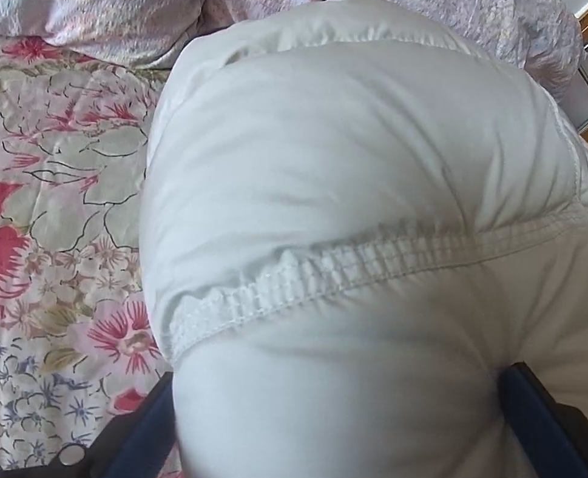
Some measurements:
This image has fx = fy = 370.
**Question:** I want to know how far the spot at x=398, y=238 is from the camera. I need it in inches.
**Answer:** Looks like 3.5 inches.

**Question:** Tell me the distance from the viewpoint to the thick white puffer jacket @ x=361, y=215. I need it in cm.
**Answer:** 8.9 centimeters from the camera.

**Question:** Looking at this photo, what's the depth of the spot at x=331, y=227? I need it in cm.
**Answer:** 8.8 centimeters from the camera.

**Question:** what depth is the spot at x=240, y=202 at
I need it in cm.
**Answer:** About 9.7 centimeters from the camera.

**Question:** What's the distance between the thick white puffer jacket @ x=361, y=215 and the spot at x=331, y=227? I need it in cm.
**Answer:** Straight line: 0.8 centimeters.

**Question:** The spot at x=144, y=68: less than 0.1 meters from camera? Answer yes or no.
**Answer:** No

